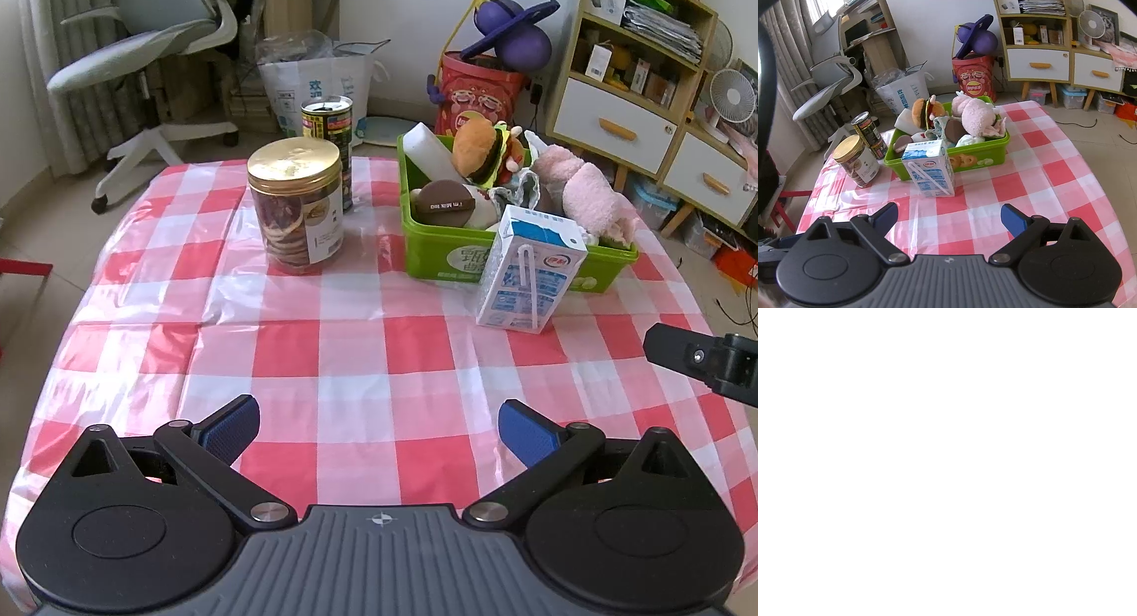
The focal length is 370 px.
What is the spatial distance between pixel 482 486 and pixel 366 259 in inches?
9.24

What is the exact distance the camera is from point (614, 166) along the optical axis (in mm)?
936

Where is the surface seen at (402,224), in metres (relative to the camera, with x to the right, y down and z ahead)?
(0.020, -0.070, 0.306)

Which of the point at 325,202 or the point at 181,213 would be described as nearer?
the point at 325,202

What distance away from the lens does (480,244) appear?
11.93 inches

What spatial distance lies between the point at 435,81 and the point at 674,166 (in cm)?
83.0

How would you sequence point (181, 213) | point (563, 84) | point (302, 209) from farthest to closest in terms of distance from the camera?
point (563, 84), point (181, 213), point (302, 209)

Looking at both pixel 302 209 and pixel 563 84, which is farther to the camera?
pixel 563 84

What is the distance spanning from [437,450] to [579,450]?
18.1 cm

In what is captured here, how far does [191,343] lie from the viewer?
294mm

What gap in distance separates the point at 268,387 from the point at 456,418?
0.474 feet

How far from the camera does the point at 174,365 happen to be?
0.916 feet

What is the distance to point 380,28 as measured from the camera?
1.055 meters

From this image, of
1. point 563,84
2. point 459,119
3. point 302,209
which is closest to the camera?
point 302,209

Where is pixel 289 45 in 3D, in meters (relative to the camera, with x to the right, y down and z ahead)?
(-0.271, -0.795, 0.895)

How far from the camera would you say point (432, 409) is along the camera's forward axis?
267mm

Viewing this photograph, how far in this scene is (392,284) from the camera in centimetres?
34.5

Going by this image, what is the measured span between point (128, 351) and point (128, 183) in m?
1.090

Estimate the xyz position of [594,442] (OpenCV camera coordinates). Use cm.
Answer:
(5.6, 3.4, 7.9)

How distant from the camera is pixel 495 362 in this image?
0.967 ft

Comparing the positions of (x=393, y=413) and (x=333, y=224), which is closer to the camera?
(x=393, y=413)

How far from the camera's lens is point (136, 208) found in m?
0.424

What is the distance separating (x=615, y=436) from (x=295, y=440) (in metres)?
0.256
